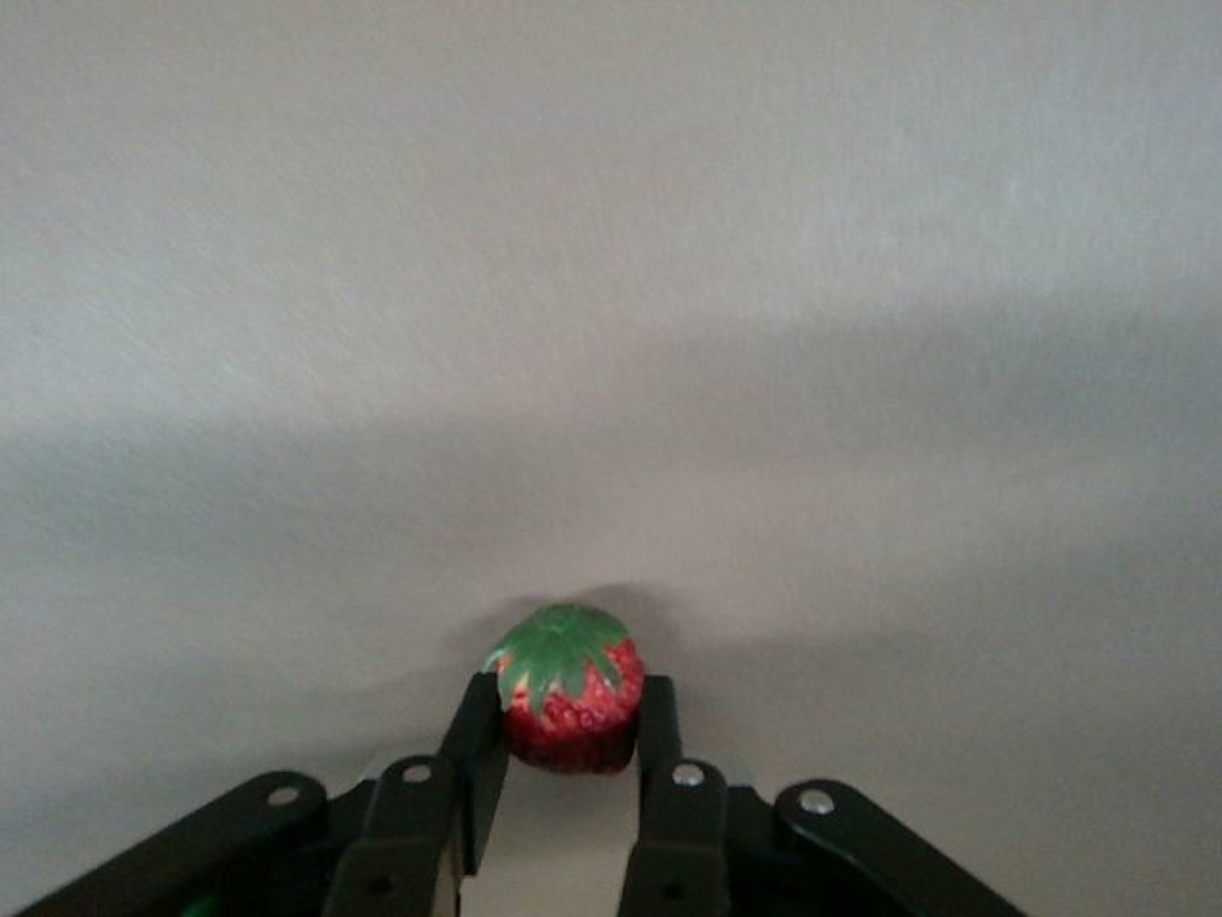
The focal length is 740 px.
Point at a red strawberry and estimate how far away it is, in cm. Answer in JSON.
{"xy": [566, 703], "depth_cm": 13.9}
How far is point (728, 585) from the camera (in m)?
0.164
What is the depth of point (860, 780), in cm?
17.0
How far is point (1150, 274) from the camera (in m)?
0.154
